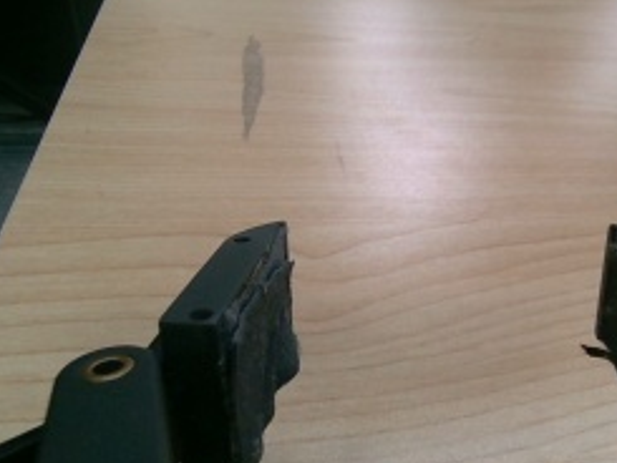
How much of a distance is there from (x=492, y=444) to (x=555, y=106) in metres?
0.180

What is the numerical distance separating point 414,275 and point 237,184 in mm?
68

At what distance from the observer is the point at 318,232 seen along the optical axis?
17.5 cm

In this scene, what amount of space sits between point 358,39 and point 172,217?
0.514 ft

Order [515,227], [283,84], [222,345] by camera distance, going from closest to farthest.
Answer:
1. [222,345]
2. [515,227]
3. [283,84]

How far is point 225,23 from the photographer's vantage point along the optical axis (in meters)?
0.284

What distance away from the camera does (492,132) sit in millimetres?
226

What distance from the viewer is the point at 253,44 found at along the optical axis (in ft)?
0.884

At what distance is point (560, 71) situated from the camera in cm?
27.4

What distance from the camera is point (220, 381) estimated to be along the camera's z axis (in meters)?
0.070

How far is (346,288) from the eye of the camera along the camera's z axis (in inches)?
6.23

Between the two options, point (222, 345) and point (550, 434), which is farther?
point (550, 434)

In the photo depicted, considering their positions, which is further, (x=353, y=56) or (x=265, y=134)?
(x=353, y=56)

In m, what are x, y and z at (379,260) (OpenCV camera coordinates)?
(0.022, 0.009, 0.167)

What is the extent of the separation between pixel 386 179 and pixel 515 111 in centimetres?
8.6

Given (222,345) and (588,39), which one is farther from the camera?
(588,39)

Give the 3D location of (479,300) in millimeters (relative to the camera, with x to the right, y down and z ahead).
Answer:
(51, 21, 157)

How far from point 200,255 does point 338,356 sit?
0.052 meters

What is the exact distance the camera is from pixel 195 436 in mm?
72

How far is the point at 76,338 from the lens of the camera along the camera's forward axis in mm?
144

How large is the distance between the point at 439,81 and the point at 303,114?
2.91 inches

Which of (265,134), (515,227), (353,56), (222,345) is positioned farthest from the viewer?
(353,56)

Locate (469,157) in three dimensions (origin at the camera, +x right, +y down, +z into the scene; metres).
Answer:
(0.064, -0.029, 0.210)
